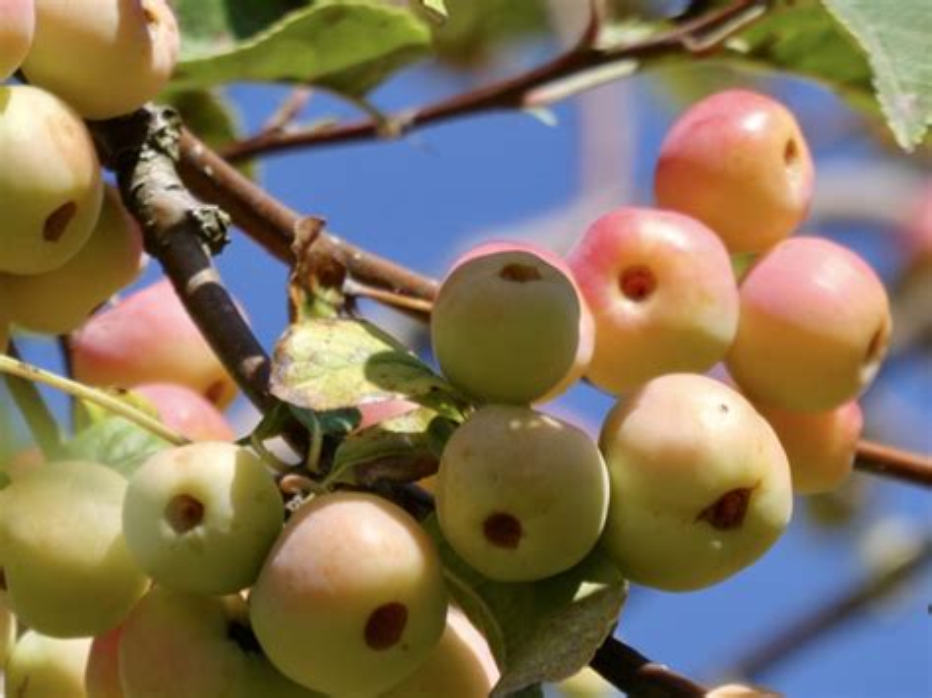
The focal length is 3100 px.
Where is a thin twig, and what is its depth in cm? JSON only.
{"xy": [183, 236], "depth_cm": 48.4}
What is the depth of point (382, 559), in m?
0.42
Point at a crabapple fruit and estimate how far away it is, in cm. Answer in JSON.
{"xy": [691, 484], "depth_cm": 43.4}
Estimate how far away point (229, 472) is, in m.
0.43
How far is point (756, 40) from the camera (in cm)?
63.2
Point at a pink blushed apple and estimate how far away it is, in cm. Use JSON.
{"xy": [653, 295], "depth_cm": 49.7}
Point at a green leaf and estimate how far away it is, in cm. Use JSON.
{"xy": [352, 368], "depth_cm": 44.4}
